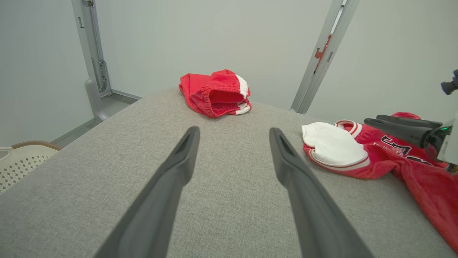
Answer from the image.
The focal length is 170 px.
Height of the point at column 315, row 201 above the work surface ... 0.148 m.
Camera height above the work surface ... 0.204 m.
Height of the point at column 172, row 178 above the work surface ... 0.141 m.
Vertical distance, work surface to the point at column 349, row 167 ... 0.016 m.
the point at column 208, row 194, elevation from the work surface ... 0.000 m.
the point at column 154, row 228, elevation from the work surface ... 0.141 m.
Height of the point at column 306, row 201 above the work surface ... 0.146 m.
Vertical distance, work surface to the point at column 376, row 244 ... 0.000 m.
